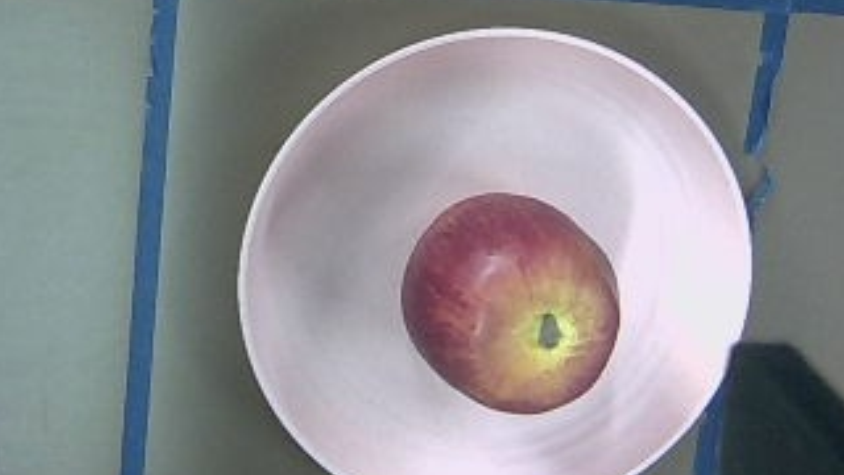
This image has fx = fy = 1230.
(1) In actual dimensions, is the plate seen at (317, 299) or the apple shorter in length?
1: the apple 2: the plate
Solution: 1: the apple
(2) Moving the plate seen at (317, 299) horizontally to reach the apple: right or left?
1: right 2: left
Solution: 1: right
